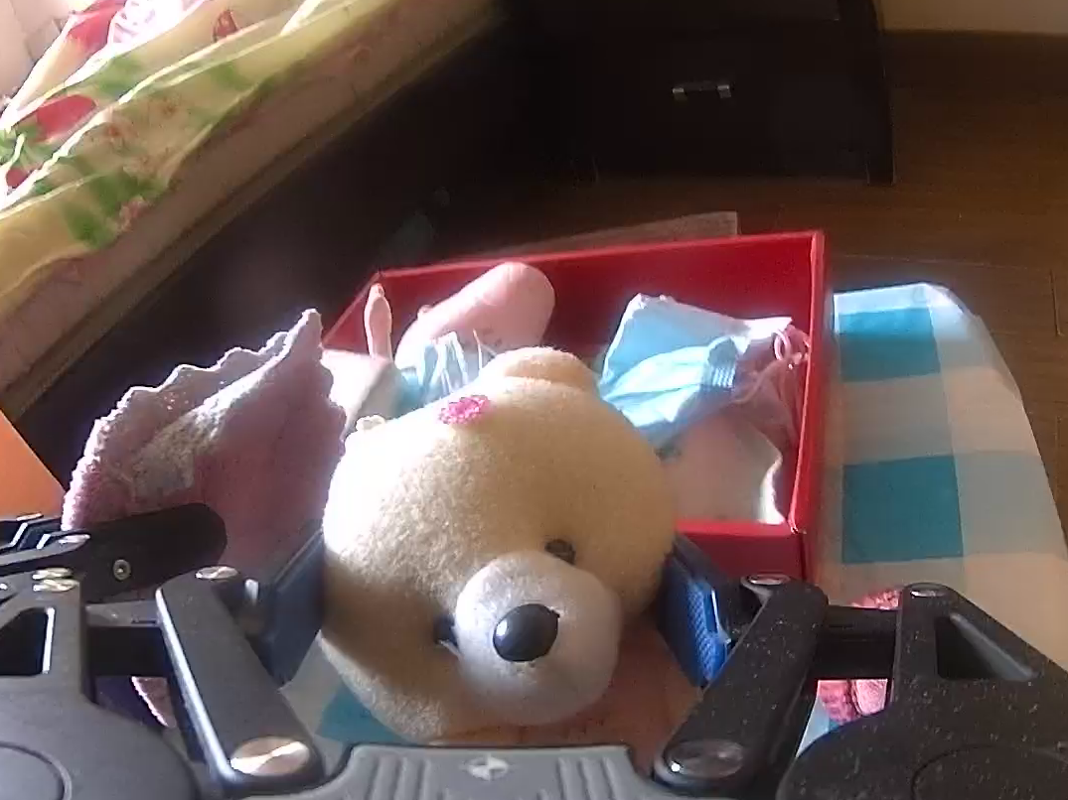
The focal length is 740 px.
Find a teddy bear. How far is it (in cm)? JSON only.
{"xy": [497, 522], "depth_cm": 11.0}
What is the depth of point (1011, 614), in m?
0.23
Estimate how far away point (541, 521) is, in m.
0.11
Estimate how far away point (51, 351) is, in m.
0.58
